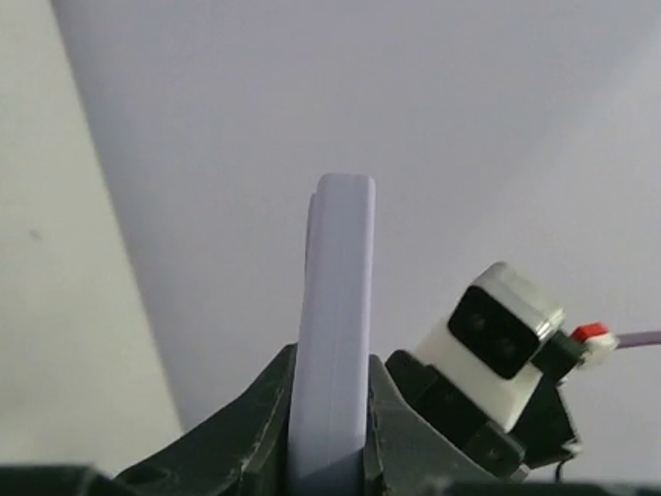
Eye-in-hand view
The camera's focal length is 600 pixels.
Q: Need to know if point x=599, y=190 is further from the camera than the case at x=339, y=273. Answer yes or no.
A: Yes.
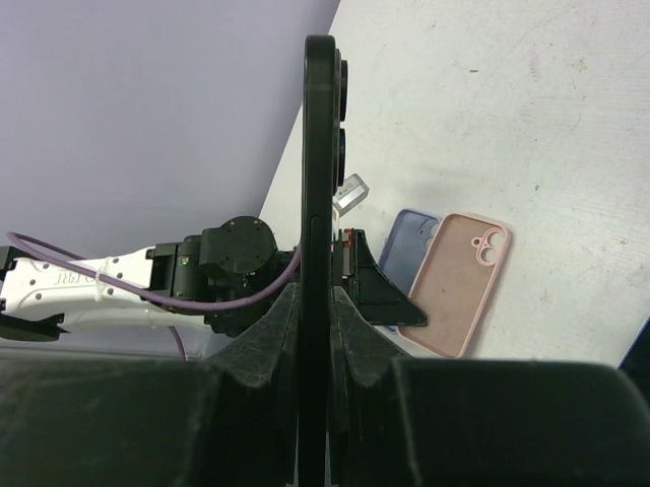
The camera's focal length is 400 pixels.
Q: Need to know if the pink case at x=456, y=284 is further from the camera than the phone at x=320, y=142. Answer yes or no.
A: Yes.
